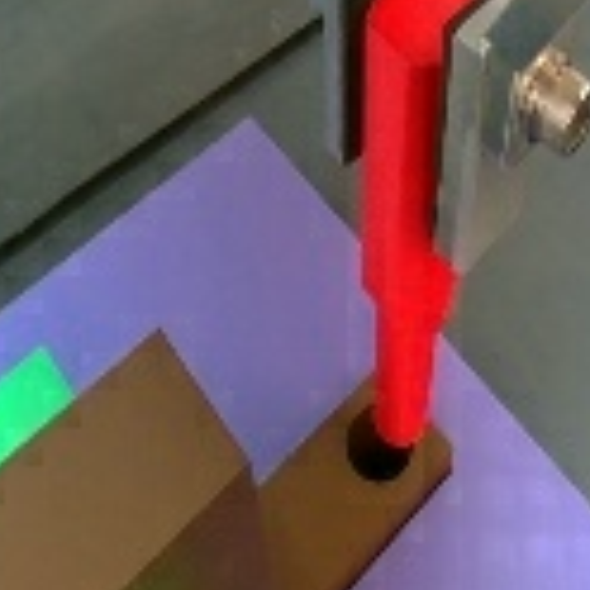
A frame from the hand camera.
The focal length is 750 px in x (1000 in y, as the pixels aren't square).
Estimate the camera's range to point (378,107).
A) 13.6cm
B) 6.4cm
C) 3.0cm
A
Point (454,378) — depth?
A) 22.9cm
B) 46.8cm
A
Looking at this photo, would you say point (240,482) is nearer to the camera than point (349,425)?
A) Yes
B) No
A
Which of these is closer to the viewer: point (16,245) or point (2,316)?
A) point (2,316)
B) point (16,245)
A
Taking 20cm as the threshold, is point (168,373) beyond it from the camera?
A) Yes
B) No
B
